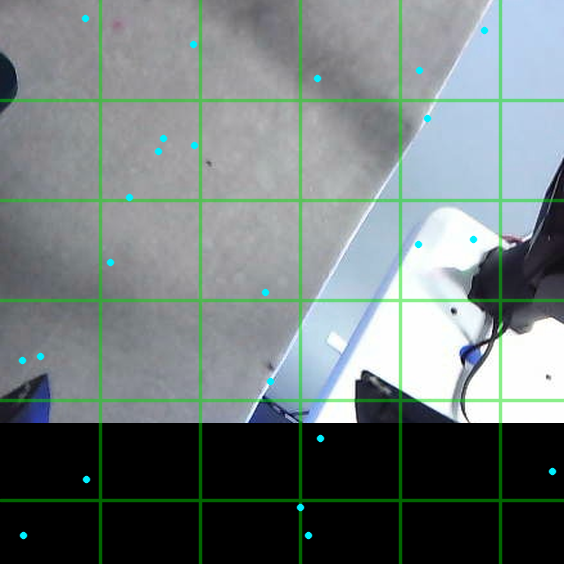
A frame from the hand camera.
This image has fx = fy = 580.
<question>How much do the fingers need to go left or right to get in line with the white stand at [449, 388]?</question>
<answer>7.4 inches right</answer>
